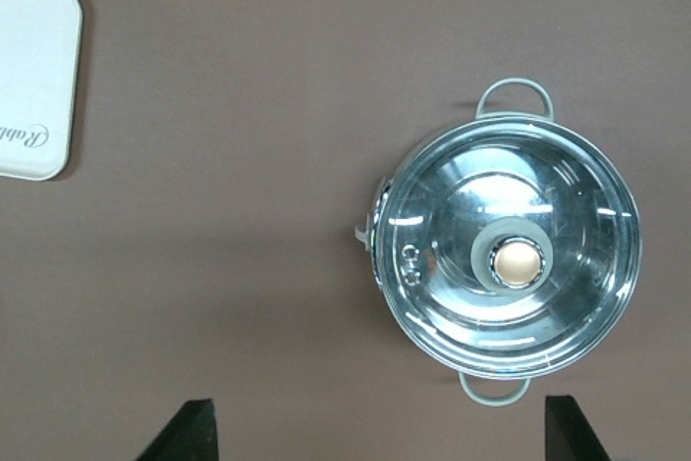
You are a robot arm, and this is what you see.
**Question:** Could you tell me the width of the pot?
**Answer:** 24.0 centimetres.

